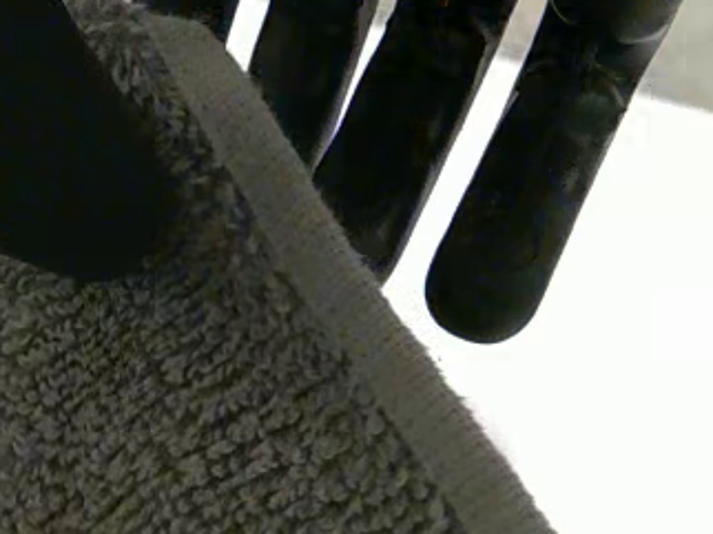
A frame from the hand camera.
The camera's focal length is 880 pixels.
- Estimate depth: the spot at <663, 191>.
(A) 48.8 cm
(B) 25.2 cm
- A
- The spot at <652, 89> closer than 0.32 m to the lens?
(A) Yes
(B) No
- B
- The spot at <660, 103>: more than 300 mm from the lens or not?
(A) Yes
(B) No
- A
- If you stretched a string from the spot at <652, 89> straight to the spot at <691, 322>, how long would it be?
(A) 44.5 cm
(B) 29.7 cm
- B
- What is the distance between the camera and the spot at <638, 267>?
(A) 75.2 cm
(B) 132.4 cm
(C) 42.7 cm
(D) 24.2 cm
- C
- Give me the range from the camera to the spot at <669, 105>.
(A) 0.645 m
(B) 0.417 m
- A
